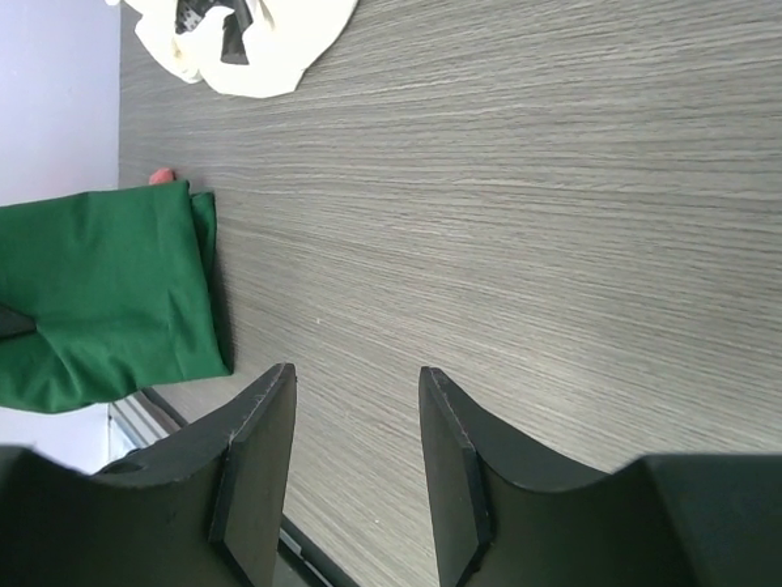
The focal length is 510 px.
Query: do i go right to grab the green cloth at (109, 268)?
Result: no
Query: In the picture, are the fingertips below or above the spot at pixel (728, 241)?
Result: below
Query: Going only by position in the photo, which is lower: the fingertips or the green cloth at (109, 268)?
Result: the fingertips
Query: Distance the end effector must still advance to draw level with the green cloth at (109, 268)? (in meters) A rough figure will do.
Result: roughly 0.25 meters
